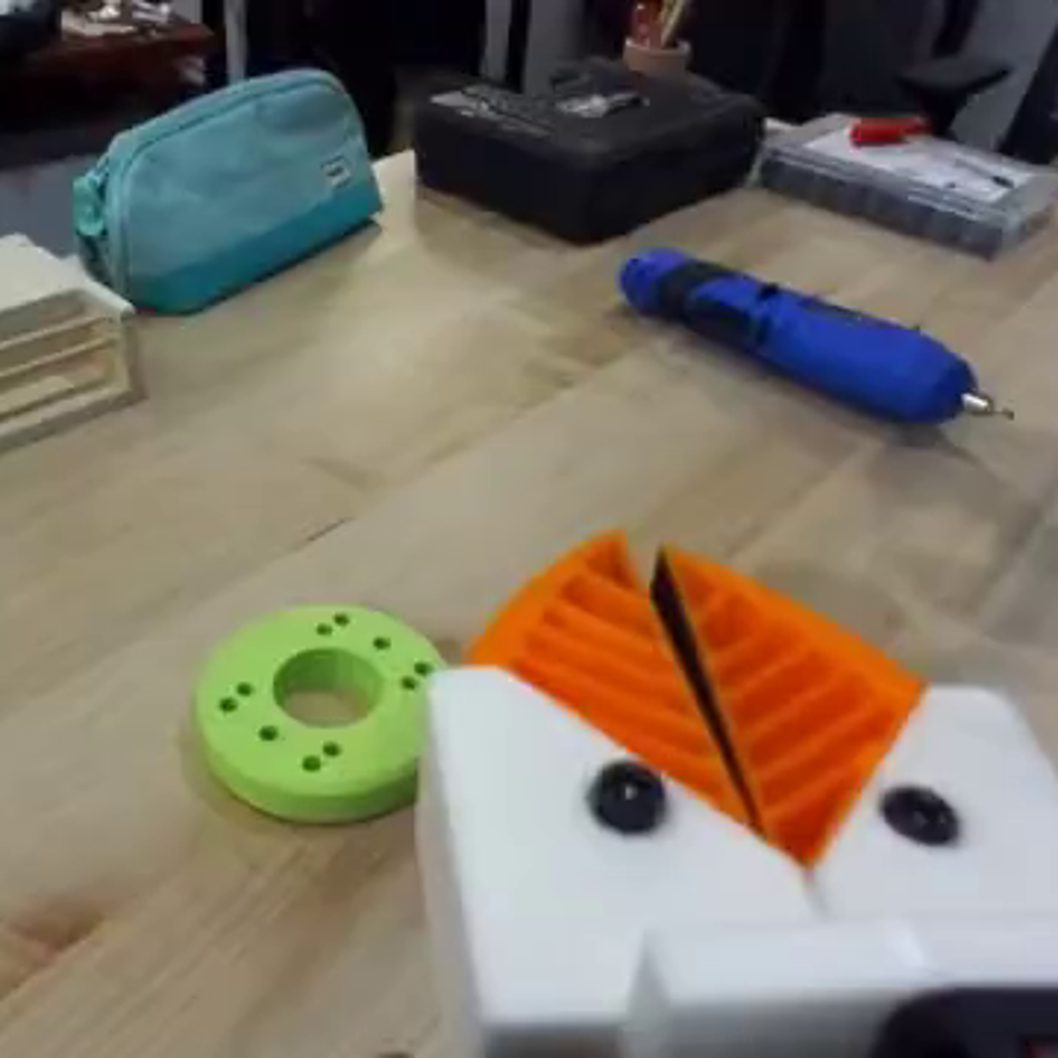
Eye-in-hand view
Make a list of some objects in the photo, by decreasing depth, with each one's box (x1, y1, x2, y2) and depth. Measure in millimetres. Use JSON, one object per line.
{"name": "pencil cup", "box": [623, 41, 691, 79], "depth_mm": 904}
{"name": "red tool", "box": [849, 115, 932, 147], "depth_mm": 832}
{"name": "black plastic case", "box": [414, 59, 764, 244], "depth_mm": 710}
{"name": "teal pencil case", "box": [73, 71, 382, 312], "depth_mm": 619}
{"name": "blue electric screwdriver", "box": [620, 250, 1014, 423], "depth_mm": 543}
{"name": "green ring", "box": [194, 605, 444, 823], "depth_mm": 340}

